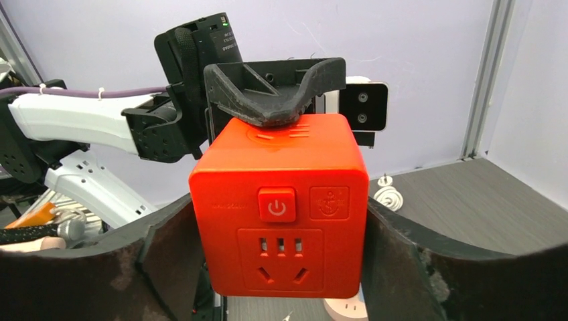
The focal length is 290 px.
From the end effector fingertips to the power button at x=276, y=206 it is 5cm.
